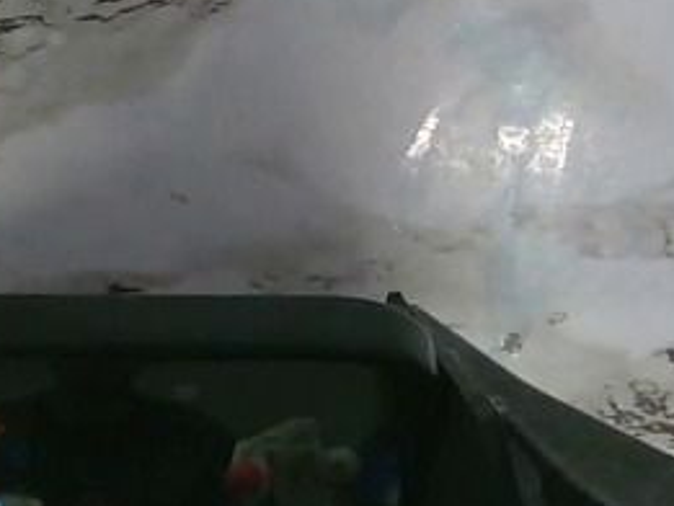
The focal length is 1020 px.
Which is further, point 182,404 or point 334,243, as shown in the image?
point 334,243

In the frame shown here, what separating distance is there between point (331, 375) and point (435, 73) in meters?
0.055

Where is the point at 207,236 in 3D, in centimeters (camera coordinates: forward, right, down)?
(15.8, -2.0, -0.3)

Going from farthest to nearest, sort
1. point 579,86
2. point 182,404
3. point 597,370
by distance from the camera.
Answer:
1. point 597,370
2. point 579,86
3. point 182,404

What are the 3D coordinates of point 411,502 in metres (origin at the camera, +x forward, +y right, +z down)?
(0.132, 0.009, 0.031)

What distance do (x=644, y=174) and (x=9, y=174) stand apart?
0.317 feet

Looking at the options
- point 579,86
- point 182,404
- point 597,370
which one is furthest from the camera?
point 597,370

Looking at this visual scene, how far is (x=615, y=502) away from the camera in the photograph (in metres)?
0.081

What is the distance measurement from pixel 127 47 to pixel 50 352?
2.08 inches

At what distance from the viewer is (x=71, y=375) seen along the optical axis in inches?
4.39

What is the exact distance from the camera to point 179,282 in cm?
16.1

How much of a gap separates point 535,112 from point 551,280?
0.029m

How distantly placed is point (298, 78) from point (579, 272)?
0.056 metres

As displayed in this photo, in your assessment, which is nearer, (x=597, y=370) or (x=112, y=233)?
(x=112, y=233)

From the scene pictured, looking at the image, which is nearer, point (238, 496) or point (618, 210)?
point (238, 496)

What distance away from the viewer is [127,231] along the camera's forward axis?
0.156 m

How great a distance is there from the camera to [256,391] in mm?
116

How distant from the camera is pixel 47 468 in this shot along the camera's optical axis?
124 mm

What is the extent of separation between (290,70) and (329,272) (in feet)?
0.111

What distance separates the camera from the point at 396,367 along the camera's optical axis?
0.117 meters

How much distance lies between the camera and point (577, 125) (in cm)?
15.7

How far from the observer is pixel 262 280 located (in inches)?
6.40

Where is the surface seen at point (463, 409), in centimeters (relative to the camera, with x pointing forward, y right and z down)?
(10.9, 1.3, 1.6)
